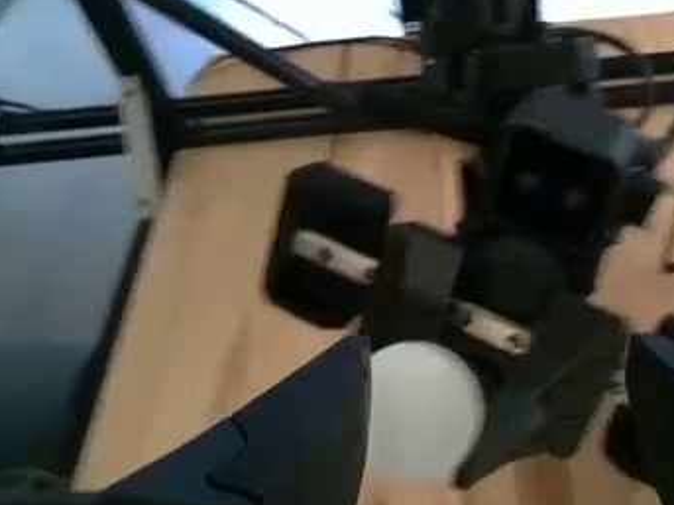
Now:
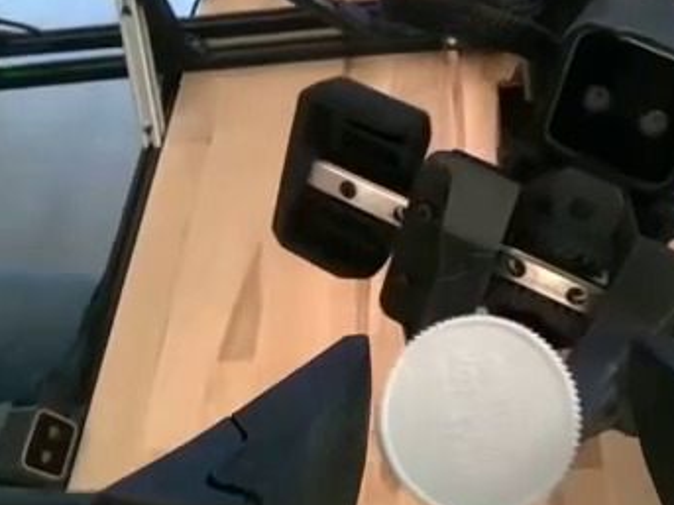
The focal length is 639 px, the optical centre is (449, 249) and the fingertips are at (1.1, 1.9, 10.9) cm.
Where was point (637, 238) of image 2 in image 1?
[560, 293]
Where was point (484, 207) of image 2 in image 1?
[432, 270]
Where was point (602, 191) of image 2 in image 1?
[534, 255]
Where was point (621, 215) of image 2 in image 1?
[550, 274]
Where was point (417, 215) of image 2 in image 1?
[385, 274]
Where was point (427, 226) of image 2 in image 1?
[391, 284]
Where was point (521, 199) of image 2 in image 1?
[466, 262]
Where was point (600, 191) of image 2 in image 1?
[532, 255]
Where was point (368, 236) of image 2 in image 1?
[341, 293]
